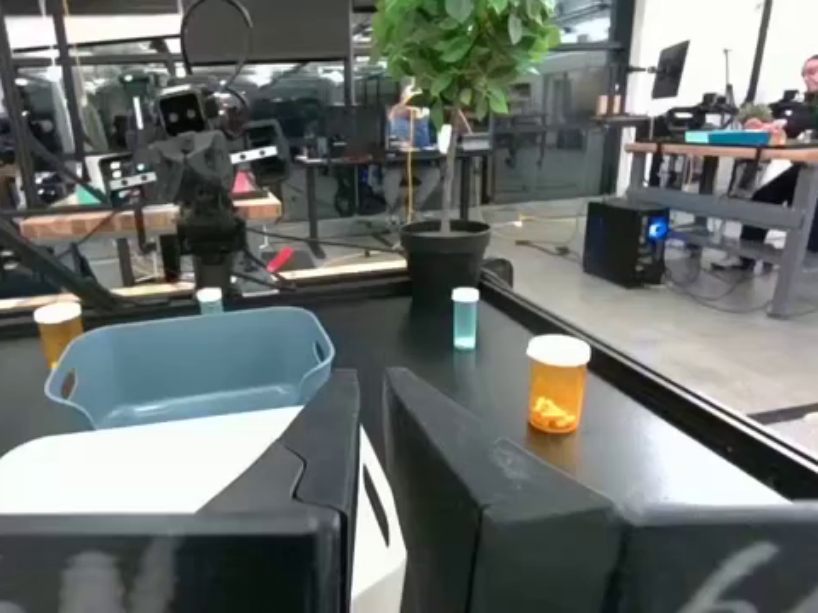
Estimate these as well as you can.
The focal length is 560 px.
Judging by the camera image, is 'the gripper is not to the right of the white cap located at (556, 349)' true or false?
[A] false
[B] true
B
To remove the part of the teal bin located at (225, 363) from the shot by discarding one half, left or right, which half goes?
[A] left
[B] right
A
